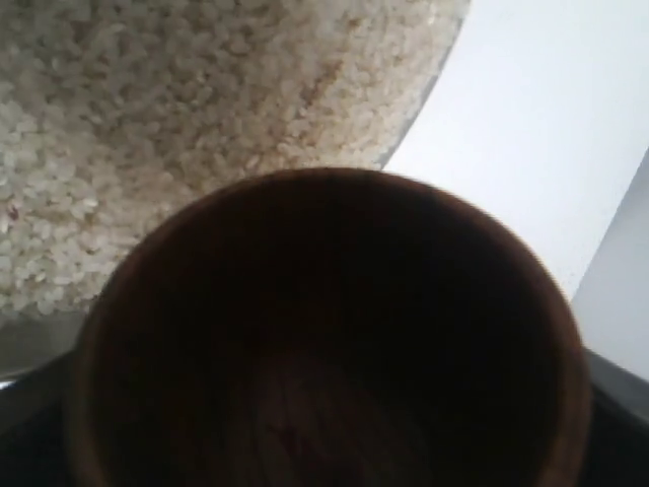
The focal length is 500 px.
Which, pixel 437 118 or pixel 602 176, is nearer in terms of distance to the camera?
pixel 437 118

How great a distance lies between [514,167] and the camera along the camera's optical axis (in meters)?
0.279

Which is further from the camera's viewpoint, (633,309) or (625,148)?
(633,309)

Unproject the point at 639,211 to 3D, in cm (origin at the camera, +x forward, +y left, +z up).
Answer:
(41.7, -26.1, 1.0)

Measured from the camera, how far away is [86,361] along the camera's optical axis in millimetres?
72

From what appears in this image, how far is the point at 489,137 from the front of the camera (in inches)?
9.82

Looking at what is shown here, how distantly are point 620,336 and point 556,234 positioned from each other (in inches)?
6.41

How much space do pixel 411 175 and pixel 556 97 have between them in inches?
3.86

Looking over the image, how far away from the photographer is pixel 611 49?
269 mm

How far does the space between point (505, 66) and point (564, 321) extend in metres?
0.181

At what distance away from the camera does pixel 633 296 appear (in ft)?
1.425

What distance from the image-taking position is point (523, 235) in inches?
13.10

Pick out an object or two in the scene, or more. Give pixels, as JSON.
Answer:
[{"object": "wooden cup", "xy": [325, 336]}]

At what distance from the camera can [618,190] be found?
38.1 centimetres

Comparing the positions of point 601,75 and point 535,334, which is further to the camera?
point 601,75

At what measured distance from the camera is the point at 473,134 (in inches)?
9.46

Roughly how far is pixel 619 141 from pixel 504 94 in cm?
14.8

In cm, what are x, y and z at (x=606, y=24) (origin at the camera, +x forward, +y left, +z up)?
(25.4, -14.2, 10.0)
